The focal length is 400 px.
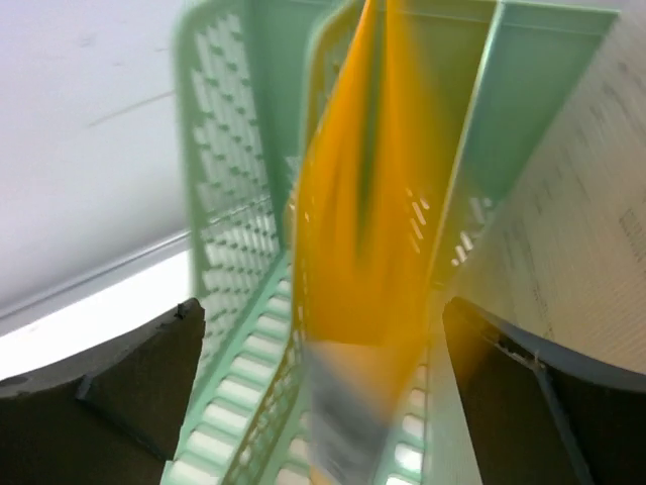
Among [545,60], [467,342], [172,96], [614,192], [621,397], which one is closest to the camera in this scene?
[621,397]

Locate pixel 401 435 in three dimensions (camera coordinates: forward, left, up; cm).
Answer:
(31.2, -5.8, -15.1)

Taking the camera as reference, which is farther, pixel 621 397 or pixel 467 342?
pixel 467 342

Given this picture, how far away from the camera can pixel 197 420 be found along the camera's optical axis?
31.0 centimetres

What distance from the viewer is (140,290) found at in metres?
0.43

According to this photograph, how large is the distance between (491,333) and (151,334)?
0.09 meters

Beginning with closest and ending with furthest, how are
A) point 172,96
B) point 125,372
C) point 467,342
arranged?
point 125,372 < point 467,342 < point 172,96

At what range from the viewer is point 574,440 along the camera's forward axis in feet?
0.23

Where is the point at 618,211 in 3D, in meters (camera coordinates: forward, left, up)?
(0.180, -0.133, 0.015)

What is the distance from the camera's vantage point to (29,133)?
0.36 metres

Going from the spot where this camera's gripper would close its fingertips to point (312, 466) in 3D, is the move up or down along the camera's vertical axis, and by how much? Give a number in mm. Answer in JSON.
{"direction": "down", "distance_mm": 139}

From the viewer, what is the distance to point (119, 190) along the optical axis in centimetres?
44.2

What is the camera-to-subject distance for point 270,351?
1.204 feet

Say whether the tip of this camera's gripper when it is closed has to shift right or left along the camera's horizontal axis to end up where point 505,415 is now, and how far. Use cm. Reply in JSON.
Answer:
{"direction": "right", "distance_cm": 4.6}

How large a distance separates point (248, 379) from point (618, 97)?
323 millimetres

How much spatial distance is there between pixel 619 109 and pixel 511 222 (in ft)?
0.35

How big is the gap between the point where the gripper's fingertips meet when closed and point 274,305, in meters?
0.26

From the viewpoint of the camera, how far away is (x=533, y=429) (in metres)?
0.09

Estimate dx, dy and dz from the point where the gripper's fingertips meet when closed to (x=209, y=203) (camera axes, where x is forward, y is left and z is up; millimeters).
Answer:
(122, 79, 52)

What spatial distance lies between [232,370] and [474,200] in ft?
0.81

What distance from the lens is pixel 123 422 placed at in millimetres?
89

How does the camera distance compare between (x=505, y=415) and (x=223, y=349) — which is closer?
(x=505, y=415)

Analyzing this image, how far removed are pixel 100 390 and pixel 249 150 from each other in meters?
0.24

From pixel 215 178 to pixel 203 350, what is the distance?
12.9cm

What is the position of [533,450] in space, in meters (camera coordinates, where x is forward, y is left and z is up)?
(0.086, -0.045, -0.045)

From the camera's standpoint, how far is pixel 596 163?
196mm
